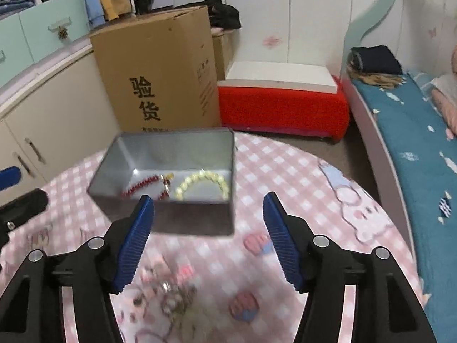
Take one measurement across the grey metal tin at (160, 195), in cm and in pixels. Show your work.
Actual size: about 11.3 cm
Opposite edges: (160, 132), (160, 233)
Apparent size = 233 - 132 = 101 px
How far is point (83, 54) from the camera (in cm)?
79.4
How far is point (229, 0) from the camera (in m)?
1.16
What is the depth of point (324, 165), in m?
0.27
